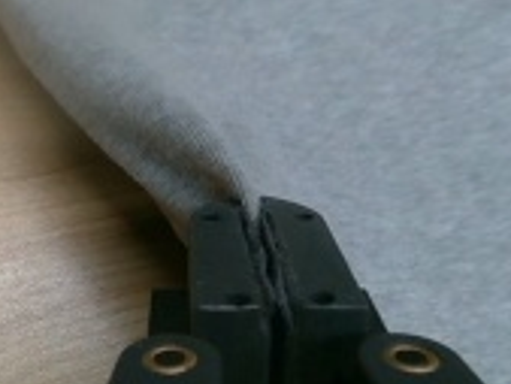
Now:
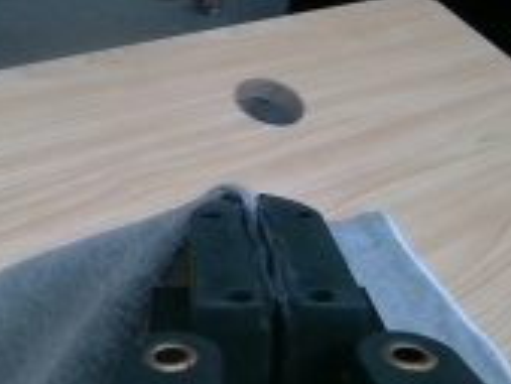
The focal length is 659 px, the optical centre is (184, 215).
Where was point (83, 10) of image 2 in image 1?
out of view
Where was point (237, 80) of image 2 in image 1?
out of view
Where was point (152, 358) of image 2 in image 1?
on the gripper
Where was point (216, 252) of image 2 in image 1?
on the gripper
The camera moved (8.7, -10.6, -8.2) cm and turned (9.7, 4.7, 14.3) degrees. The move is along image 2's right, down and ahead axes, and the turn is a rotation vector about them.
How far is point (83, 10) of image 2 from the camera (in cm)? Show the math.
Same point in image 1: out of view, so can't triangulate
Estimated depth ≈ 160.8 cm
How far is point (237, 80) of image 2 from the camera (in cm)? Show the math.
Same point in image 1: out of view, so can't triangulate
Estimated depth ≈ 46.1 cm
